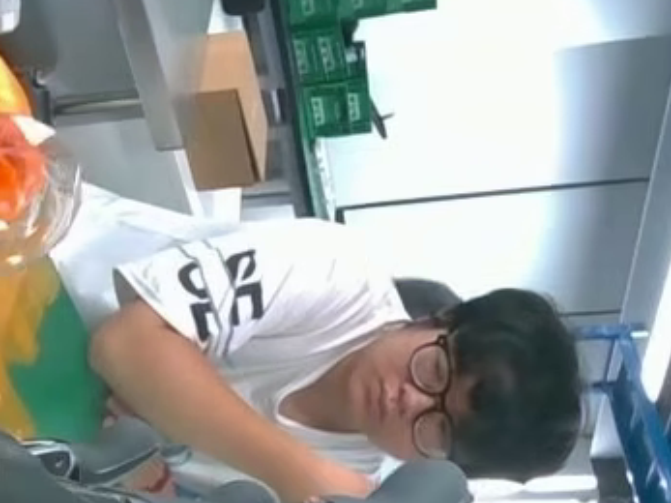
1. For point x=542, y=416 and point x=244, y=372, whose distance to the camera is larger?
point x=244, y=372
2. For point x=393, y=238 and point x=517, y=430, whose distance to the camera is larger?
point x=393, y=238
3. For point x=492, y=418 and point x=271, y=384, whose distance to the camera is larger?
point x=271, y=384
